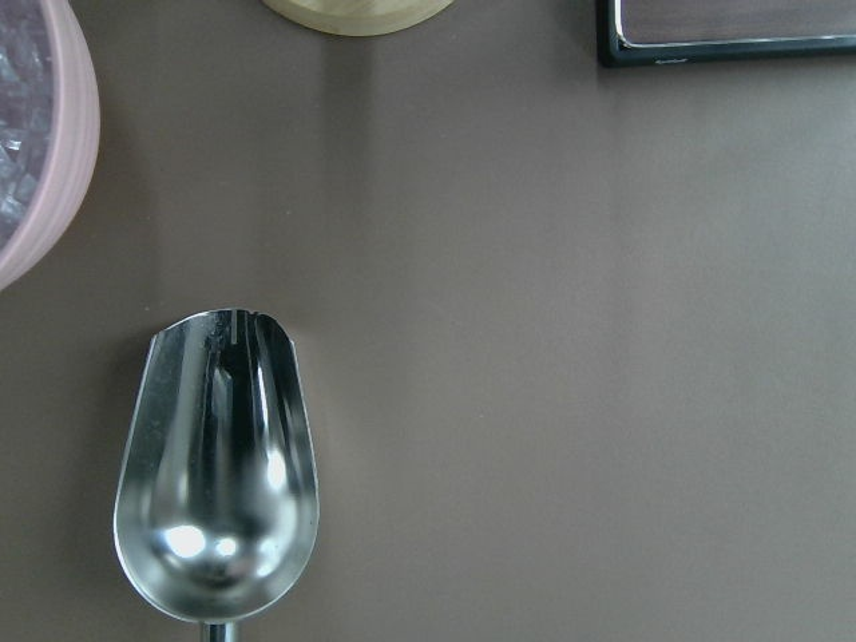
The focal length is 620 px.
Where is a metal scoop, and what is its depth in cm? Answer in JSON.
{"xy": [216, 515], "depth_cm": 30.2}
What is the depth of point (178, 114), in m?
0.312
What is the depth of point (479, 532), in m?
0.339
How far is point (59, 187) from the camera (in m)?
0.233
